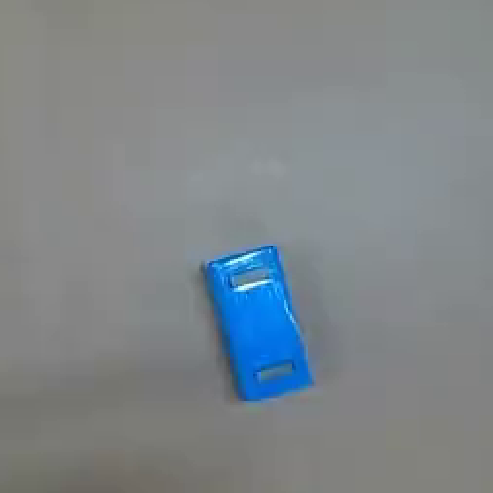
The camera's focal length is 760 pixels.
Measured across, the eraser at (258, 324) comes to 57 millimeters.
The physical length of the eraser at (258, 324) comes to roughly 108 millimeters.
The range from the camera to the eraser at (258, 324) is 550 millimeters.
